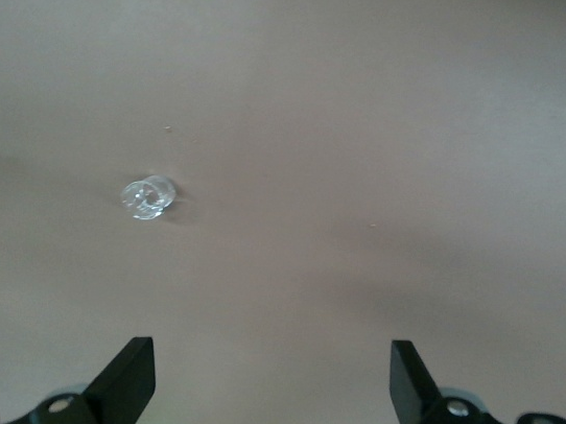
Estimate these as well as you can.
> which one closer to camera, the spot at (521, 336) or the spot at (476, 2)? Format: JSON
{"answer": "spot at (476, 2)"}
> Please tell me the depth of the tumbler at (147, 197) as seen from the camera. I need it in metres. Format: JSON
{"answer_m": 0.553}
> Please estimate how far the spot at (476, 2) lies from the tumbler at (147, 197). I need it in metres. Format: JSON
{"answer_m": 0.487}
